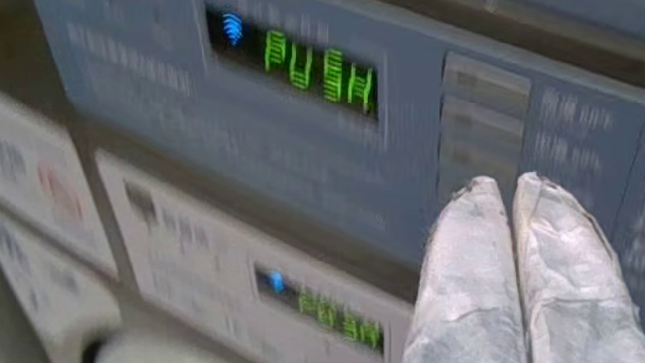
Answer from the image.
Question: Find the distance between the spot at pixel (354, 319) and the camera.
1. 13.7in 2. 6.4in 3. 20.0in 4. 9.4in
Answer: 1

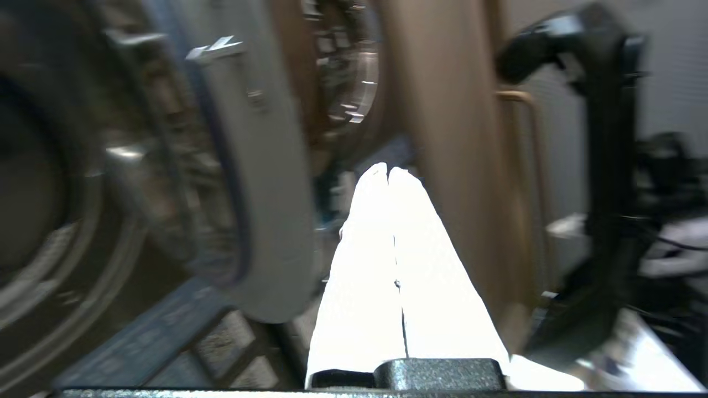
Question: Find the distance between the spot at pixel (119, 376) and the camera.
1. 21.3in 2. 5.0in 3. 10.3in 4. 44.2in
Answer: 1

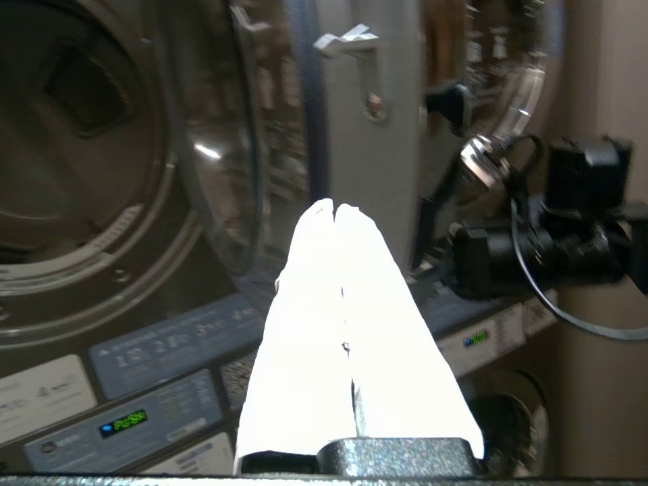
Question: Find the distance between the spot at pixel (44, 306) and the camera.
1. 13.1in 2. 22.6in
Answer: 2

